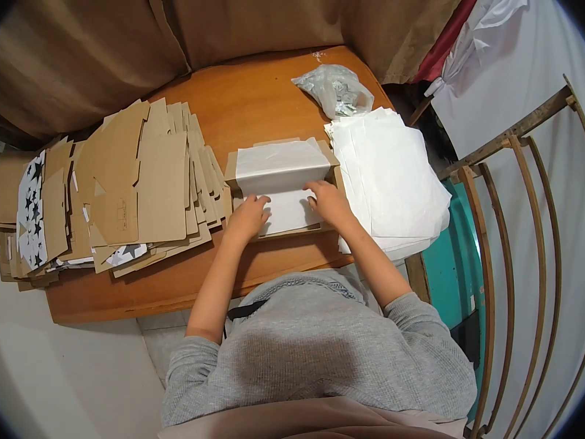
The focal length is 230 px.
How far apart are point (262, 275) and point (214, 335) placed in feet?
0.72

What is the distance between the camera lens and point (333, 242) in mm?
562

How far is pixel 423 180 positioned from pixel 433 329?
0.46 m

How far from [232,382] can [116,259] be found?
43.8 cm

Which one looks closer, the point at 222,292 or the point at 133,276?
the point at 222,292

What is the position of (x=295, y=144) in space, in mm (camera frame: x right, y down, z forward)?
(10, -199, 574)

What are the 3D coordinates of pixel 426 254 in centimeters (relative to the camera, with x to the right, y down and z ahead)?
(49.2, 12.9, 71.3)

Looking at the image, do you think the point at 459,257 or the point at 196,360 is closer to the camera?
the point at 196,360

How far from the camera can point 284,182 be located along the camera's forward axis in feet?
1.95

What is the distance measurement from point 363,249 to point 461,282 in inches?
27.07

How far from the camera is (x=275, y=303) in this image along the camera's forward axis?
33.8 centimetres

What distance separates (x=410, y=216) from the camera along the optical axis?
1.809 ft

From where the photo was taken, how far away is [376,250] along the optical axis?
0.40 m

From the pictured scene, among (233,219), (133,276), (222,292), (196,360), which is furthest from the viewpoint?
(133,276)

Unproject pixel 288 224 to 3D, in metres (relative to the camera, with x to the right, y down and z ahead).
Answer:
(-0.011, 0.012, 0.562)

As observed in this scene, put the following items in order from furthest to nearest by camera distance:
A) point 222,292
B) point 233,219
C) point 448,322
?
point 448,322 > point 233,219 > point 222,292

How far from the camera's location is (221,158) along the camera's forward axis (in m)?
0.57

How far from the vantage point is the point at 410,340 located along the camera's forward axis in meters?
0.22

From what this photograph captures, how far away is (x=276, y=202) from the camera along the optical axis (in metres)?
0.58

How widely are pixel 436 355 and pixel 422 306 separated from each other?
128 millimetres

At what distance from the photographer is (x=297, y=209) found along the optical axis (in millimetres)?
571

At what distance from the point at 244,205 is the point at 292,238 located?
16.7cm

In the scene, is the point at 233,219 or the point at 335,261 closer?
the point at 233,219
